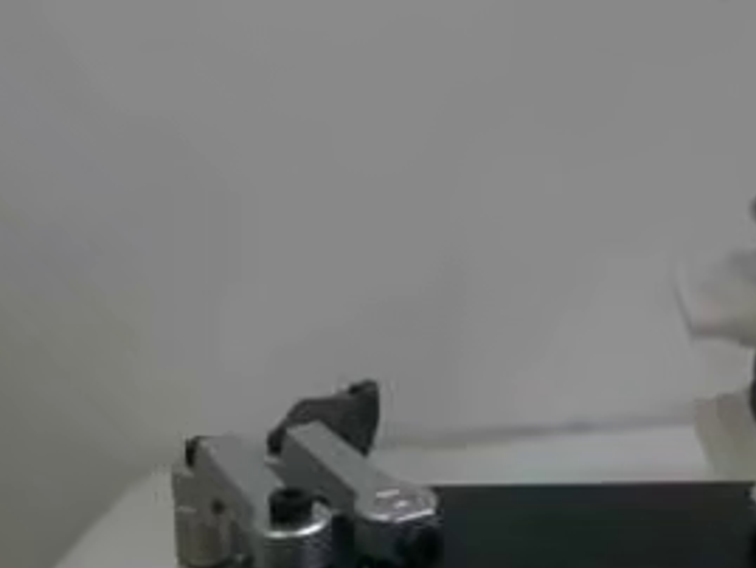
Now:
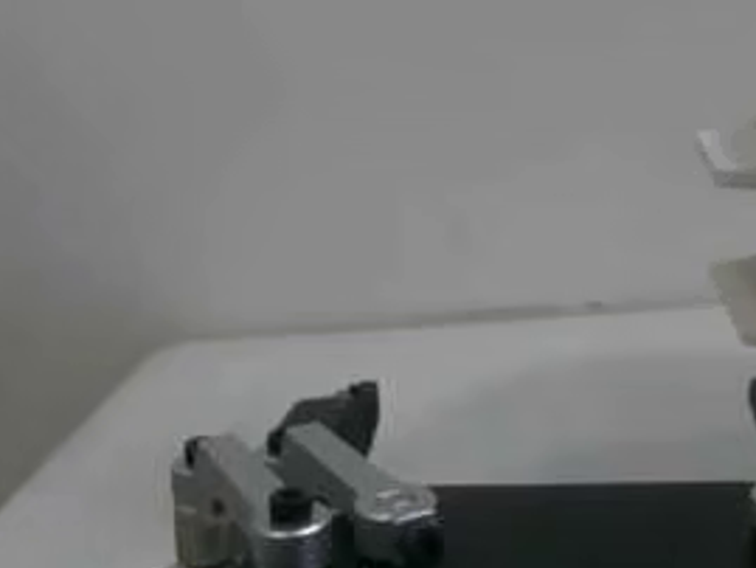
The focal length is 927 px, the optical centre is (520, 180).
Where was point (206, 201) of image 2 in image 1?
[187, 325]
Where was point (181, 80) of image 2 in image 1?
[162, 205]
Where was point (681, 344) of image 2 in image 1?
[672, 465]
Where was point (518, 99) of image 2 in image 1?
[501, 217]
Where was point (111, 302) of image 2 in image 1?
[89, 431]
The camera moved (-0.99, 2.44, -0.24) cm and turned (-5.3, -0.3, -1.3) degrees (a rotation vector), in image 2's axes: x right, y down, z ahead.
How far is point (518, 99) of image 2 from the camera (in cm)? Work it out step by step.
Same point in image 1: (501, 217)
Lens distortion: small
With the camera's turn undone = (501, 217) rotated by (5.3, 0.3, 1.3) degrees = (506, 131)
Parallax in y = 131 - 99 = 32 px
Pixels from centre = 131 - 180 = -49 px
Depth = (focal length * move down - pixels from centre * move ahead) / parallax = (927 * 2.44 - (-49) * (-0.24)) / 32 = (2261.88 - 11.76) / 32 = 2250.12 / 32 = 70.3 cm
